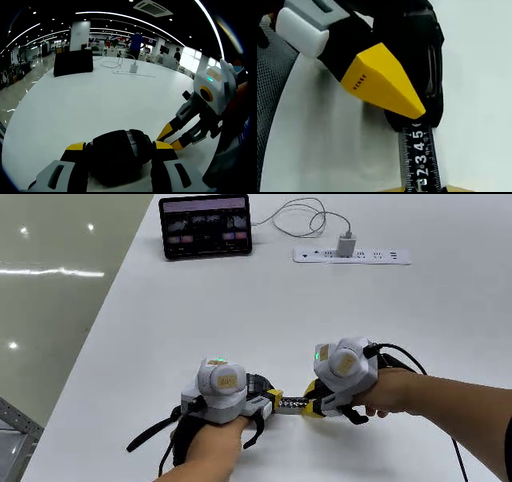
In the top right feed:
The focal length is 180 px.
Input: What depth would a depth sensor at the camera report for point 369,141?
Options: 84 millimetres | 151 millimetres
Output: 151 millimetres
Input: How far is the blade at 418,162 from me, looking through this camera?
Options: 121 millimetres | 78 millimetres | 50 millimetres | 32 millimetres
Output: 121 millimetres
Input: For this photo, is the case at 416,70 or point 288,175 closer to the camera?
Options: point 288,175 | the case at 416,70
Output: the case at 416,70
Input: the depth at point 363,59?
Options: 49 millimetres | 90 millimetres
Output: 90 millimetres
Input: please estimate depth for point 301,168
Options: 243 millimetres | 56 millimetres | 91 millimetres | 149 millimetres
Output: 149 millimetres
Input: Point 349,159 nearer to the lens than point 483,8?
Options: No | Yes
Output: Yes
